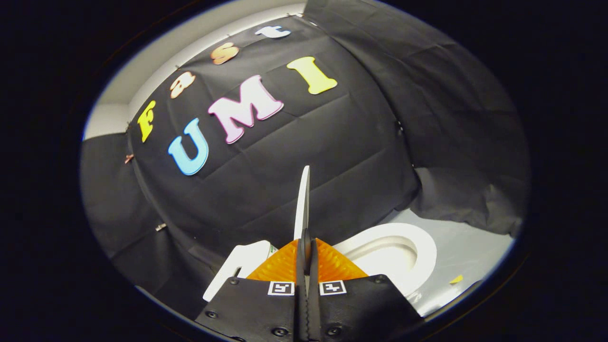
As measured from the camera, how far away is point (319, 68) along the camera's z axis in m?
0.625

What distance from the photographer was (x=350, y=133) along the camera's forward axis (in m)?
0.701

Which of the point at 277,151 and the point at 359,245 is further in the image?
the point at 277,151

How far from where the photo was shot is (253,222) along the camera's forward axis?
77.7cm

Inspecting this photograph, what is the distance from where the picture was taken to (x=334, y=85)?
2.131ft

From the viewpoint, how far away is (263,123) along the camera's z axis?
680 mm

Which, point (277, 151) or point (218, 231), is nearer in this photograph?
point (277, 151)

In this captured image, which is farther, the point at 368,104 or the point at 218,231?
the point at 218,231

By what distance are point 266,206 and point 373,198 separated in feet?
1.852

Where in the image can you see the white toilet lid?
(304, 199)

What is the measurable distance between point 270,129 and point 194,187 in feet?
1.953

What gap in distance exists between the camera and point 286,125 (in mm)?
685

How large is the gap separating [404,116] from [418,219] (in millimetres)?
674

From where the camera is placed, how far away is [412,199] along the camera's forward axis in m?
0.869

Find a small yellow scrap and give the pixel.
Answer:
(456,280)

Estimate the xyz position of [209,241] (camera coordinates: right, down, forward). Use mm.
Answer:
(-673, 498, 814)

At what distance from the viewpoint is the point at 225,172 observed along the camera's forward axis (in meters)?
0.722

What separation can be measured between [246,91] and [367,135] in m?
0.676

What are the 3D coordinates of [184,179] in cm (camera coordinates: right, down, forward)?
(-75.3, 1.2, 72.6)

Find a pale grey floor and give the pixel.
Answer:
(470, 252)
